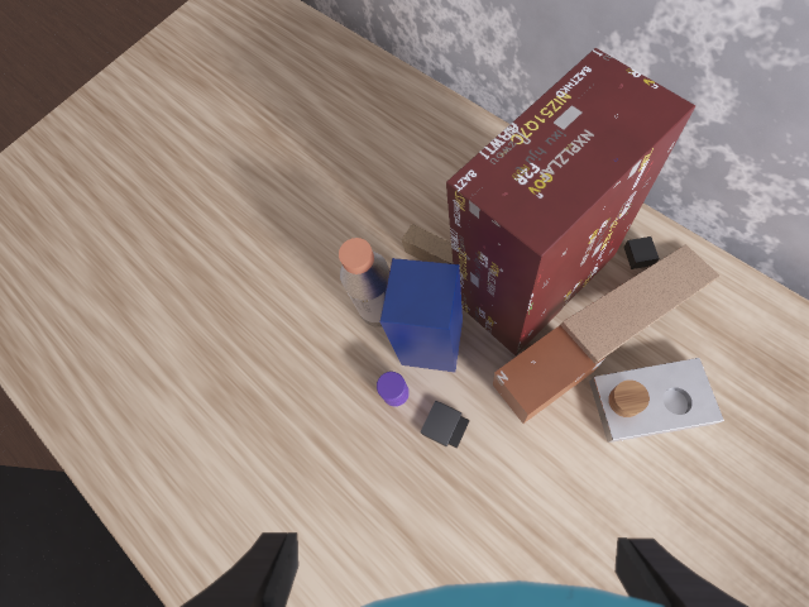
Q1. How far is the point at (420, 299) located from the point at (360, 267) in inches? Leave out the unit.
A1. 2.6

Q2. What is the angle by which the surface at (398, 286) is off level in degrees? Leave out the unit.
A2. 0

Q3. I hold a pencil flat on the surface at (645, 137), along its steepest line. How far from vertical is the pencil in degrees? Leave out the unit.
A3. 90

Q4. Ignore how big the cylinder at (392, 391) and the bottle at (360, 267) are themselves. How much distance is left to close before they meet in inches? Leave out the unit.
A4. 2.4

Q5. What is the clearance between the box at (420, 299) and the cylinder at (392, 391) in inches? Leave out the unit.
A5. 0.6

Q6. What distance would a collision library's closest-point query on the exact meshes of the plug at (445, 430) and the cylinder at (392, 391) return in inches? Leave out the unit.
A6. 1.1

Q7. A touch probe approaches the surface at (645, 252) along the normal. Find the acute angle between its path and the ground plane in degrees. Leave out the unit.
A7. 90

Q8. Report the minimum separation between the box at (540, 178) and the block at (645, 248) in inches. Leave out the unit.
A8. 0.5

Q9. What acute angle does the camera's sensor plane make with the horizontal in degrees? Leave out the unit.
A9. 23

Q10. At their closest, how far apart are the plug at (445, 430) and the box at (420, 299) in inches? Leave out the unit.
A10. 1.3

